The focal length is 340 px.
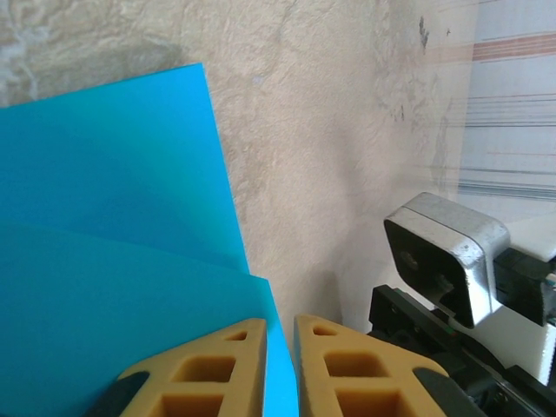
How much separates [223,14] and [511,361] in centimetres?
17.5

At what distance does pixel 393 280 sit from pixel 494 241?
162 millimetres

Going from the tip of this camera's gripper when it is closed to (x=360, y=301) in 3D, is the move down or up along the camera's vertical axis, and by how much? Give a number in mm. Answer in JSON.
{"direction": "down", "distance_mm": 25}

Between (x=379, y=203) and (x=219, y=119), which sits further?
(x=379, y=203)

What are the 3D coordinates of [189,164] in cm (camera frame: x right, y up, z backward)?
(-1.9, 0.9, -7.6)

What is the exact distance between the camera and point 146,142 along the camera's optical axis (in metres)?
0.066

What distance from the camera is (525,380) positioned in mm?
135

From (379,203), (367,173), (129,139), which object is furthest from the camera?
(379,203)

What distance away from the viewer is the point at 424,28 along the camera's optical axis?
0.256m

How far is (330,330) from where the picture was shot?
81mm

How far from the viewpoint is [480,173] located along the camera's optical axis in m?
0.563

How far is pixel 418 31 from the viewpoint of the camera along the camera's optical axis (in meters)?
0.241

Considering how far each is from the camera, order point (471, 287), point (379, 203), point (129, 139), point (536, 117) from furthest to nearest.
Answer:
1. point (536, 117)
2. point (379, 203)
3. point (471, 287)
4. point (129, 139)

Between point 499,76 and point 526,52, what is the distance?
43 mm

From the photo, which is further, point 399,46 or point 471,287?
point 399,46

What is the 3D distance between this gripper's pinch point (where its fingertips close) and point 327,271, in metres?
0.072

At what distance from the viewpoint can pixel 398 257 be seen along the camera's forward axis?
15.3cm

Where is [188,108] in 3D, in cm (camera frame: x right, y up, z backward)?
(-1.9, 2.1, -7.4)

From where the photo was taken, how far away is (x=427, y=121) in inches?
11.90

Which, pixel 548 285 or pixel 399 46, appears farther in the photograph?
pixel 399 46

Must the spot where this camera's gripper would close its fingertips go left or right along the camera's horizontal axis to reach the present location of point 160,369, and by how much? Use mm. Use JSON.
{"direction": "left", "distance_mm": 23}

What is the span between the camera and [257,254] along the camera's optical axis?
11.3 centimetres

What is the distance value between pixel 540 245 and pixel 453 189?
17.12 inches

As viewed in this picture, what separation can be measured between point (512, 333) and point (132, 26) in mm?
170

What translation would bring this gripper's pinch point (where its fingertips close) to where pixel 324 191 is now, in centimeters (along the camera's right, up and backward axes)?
(2.1, 4.1, -5.5)

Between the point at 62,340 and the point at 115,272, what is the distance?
1.3 centimetres

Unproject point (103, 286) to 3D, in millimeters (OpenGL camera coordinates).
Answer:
(-31, -15, -61)
